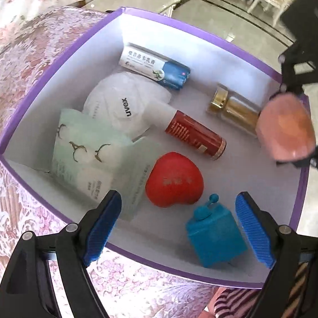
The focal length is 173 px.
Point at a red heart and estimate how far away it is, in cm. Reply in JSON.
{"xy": [175, 178], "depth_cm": 19.7}
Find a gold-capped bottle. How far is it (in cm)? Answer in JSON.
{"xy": [232, 107], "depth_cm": 25.7}
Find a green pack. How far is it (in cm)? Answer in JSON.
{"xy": [85, 155], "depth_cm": 18.3}
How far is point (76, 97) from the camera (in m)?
0.212
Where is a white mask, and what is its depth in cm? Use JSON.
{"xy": [123, 104], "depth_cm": 22.7}
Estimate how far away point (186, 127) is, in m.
0.228
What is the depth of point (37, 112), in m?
0.149
